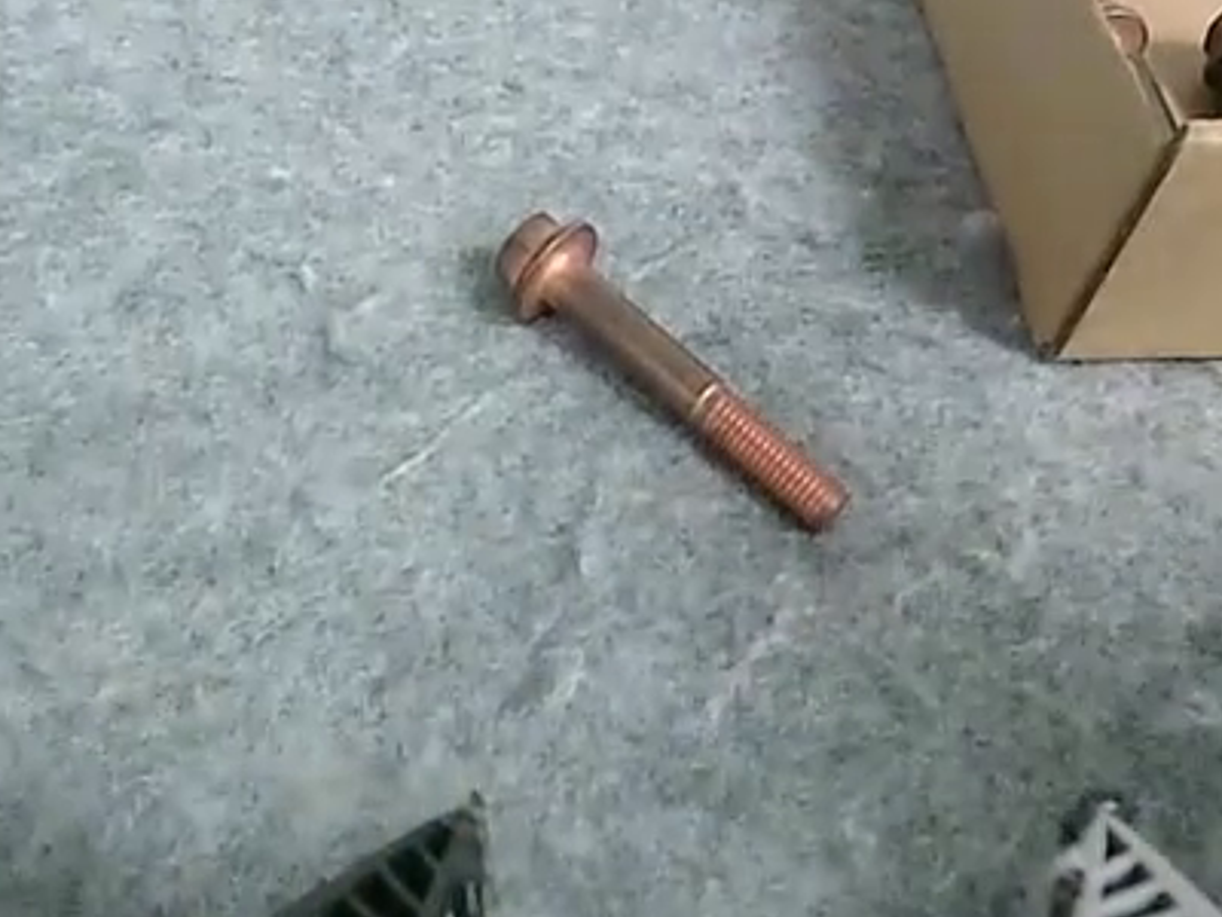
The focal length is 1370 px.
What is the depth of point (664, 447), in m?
0.241
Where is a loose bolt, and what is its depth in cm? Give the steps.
Location: (670, 374)
Edges: (514, 231), (812, 529)
Apparent span = sqrt((812 - 514)^2 + (529 - 231)^2) = 421 px
True span: about 7.6 cm
Distance from the camera = focal length * true span / apparent span = 1370 * 7.6 / 421 = 24.7 cm
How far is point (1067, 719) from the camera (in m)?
0.219
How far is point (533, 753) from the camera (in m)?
0.208
